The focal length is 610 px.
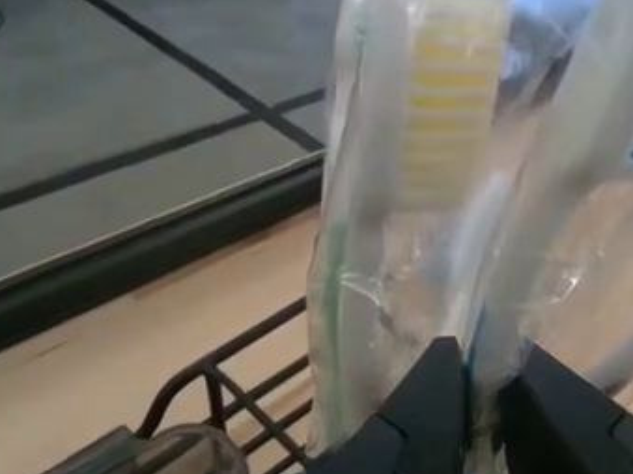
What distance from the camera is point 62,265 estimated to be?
30.2 cm

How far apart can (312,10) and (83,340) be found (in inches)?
121.60

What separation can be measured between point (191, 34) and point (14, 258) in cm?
152.0

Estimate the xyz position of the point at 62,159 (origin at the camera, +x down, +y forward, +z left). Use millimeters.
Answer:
(-238, 2038, 766)

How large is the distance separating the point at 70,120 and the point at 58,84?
0.955ft

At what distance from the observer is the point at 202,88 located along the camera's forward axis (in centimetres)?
243.7

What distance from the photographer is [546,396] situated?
2.94 inches

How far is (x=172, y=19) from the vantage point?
2968 millimetres

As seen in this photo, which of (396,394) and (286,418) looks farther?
(286,418)

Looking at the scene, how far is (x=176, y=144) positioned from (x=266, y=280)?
73.95 inches

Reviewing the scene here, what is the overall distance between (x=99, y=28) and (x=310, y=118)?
118.6 cm

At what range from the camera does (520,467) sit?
0.08 metres

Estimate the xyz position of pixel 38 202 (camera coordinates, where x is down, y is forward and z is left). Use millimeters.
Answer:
(-96, 1861, 763)

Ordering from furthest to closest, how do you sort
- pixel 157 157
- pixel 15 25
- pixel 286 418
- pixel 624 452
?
pixel 15 25 > pixel 157 157 > pixel 286 418 > pixel 624 452

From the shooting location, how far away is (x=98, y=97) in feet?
7.76

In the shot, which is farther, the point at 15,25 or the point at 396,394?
the point at 15,25

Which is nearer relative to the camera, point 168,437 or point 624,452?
point 624,452

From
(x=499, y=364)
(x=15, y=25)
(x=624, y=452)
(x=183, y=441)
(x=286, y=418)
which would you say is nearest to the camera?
(x=624, y=452)

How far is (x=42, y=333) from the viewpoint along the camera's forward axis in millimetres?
287

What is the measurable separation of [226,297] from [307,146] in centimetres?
184.4

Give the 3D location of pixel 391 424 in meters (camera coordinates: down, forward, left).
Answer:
(0.022, 0.070, -0.009)

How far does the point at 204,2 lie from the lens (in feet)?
10.36

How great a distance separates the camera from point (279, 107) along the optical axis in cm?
232.7
